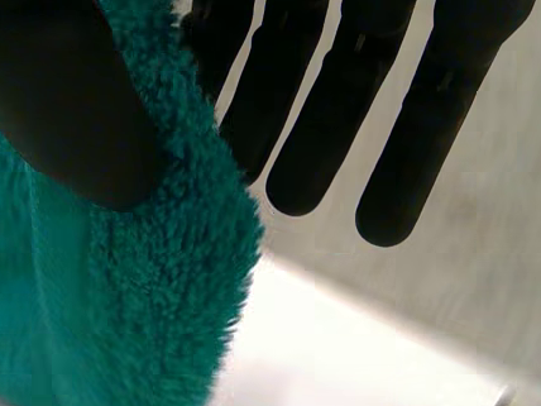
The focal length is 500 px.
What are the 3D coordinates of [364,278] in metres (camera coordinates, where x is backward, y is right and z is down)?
(-0.639, 0.118, 0.096)

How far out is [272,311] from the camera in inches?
21.03

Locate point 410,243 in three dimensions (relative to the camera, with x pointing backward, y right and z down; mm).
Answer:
(-618, 168, 50)

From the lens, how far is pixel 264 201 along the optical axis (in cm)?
64.5

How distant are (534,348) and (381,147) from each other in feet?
1.004

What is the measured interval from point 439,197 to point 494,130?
0.304 ft

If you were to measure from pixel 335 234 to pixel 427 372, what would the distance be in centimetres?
19.1

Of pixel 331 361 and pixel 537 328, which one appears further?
pixel 537 328

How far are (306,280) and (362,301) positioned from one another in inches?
3.04

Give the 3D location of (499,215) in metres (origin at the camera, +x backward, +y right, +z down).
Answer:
(-0.589, 0.261, 0.015)

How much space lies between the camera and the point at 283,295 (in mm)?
576

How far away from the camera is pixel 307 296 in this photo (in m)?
0.598

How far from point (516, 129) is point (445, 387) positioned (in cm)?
28.8

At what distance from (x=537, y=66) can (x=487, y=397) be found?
35.7cm

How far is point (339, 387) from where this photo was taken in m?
0.457

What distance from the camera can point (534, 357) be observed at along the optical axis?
0.618 metres

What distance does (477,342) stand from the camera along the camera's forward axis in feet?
2.059

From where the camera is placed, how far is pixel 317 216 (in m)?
0.634

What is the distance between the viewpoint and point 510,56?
1.815 feet
